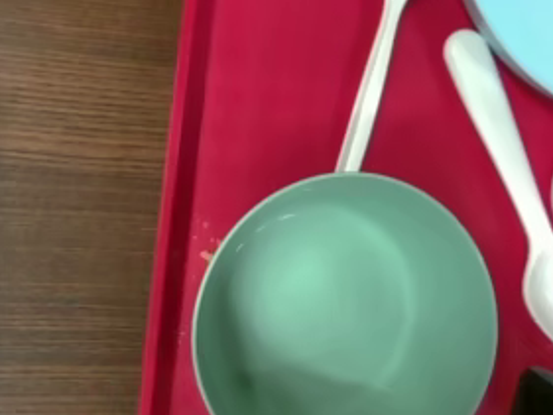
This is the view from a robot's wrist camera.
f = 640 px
**distance from camera to the spot at 209,215?
A. 28 centimeters B. 57 centimeters C. 116 centimeters D. 236 centimeters**
A

**Estimate the camera's range to the spot at 386,61.
A. 29 centimeters B. 7 centimeters C. 12 centimeters D. 18 centimeters**
A

**Compute the depth of the spot at 144,345 in camera coordinates.
A. 47 centimeters B. 26 centimeters C. 85 centimeters D. 155 centimeters**
B

**Depth estimate for the spot at 508,168, please.
A. 31 centimeters B. 16 centimeters**
A

**Judging from the image, how far is the spot at 172,333 from the spot at 386,61?
A. 40 centimeters B. 15 centimeters C. 25 centimeters D. 65 centimeters**
B

**Give me the range from the camera to the spot at 172,333.
A. 14 centimeters B. 8 centimeters C. 27 centimeters**
C

